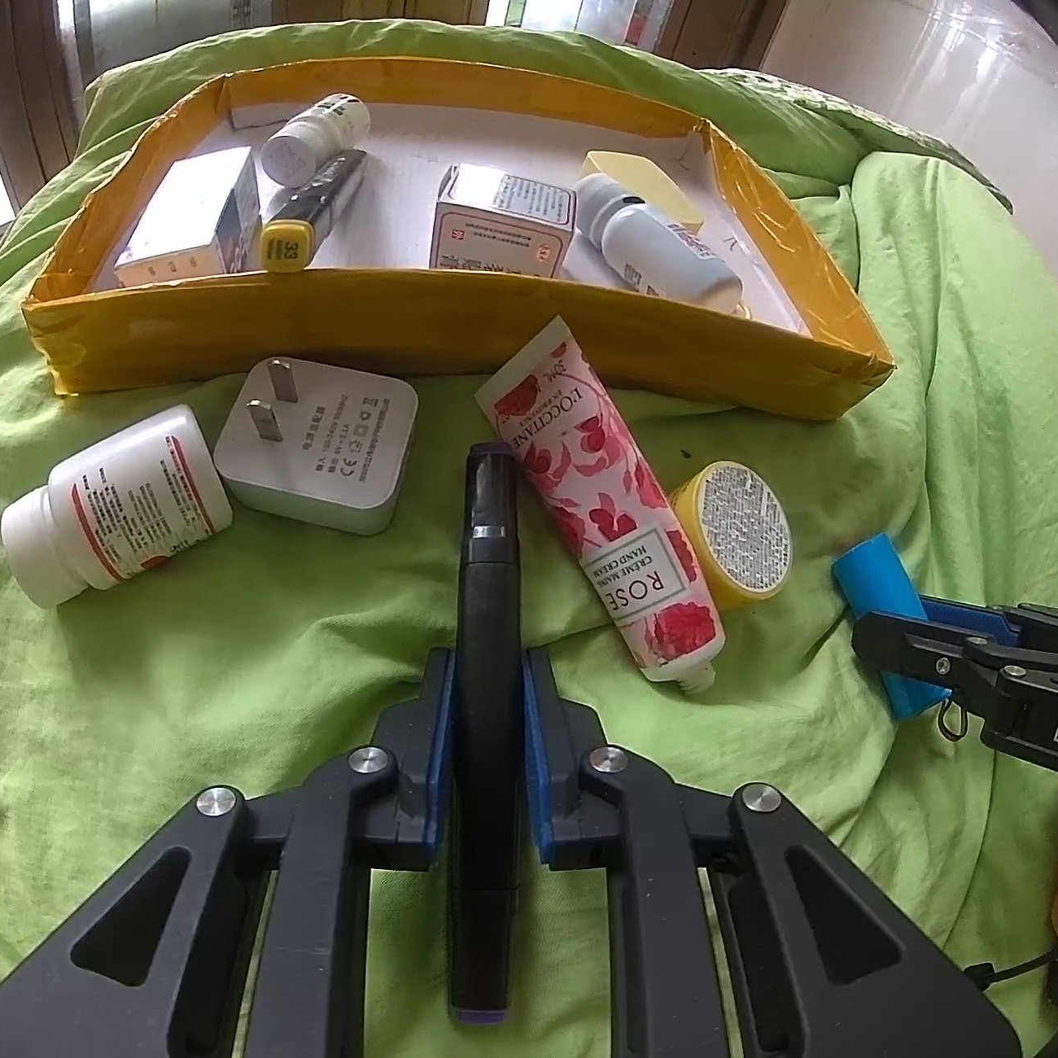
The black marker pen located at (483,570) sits 11.5 cm from the camera.
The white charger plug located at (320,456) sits 11.8 cm from the camera.
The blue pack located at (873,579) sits 13.4 cm from the camera.
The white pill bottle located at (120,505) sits 9.0 cm from the camera.
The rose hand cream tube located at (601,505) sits 12.0 cm from the camera.
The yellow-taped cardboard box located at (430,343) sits 12.9 cm from the camera.
